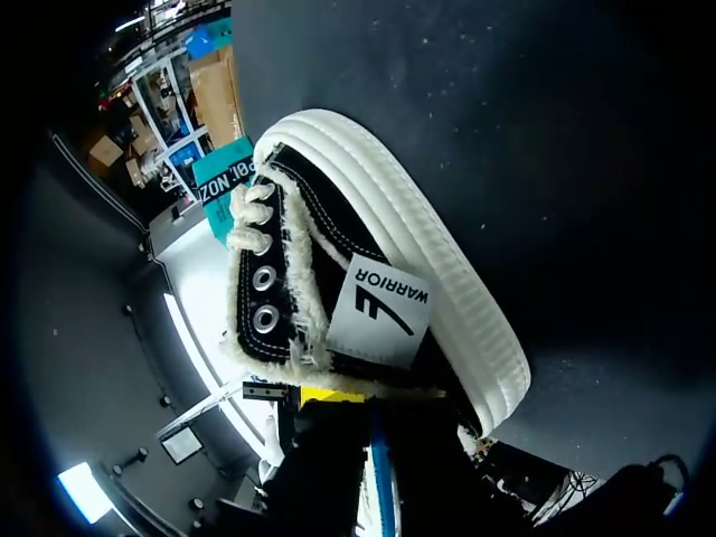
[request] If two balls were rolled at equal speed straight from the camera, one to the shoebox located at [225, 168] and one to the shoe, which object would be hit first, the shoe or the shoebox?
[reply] the shoe
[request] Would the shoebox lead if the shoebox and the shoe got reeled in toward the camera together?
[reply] no
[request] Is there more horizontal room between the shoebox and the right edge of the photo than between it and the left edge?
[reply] yes
